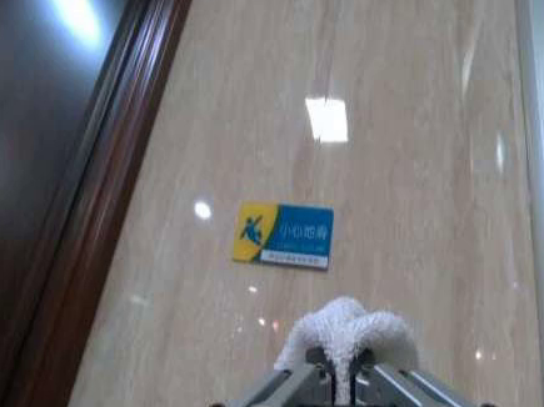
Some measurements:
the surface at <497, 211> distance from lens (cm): 44.2
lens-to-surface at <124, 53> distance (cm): 84.3
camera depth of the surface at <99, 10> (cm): 91.2
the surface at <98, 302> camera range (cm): 51.1
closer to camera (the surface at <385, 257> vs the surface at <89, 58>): surface at <385, 257>
